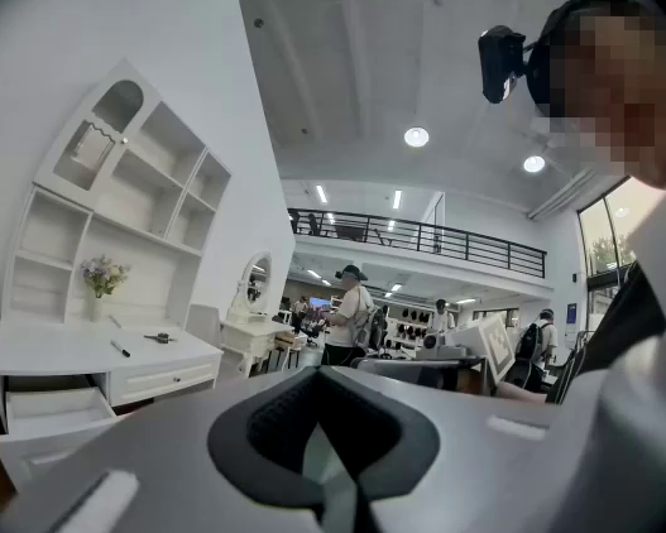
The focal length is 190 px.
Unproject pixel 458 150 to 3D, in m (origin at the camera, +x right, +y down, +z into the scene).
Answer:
(3.192, -2.931, 4.007)

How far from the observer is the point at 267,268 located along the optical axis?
91.60 inches

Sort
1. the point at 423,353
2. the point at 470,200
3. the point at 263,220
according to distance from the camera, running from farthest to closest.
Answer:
the point at 470,200
the point at 263,220
the point at 423,353

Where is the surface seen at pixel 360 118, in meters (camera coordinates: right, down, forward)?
(0.713, -3.562, 3.940)

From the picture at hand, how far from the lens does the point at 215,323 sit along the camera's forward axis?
4.962 feet

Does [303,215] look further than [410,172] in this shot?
Yes

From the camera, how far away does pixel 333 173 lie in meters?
4.92

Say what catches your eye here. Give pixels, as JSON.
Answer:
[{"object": "desk", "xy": [106, 356]}]

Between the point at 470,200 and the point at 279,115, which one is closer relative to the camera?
the point at 279,115

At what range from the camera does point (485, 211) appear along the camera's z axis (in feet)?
15.76

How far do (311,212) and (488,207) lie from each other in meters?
5.36

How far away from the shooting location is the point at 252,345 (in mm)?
1511

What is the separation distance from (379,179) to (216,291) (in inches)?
187.03

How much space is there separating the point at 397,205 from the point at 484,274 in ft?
10.50

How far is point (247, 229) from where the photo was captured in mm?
1842

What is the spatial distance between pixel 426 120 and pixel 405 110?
1.789 feet

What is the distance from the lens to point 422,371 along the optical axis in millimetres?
146

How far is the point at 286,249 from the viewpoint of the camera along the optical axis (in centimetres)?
280.7
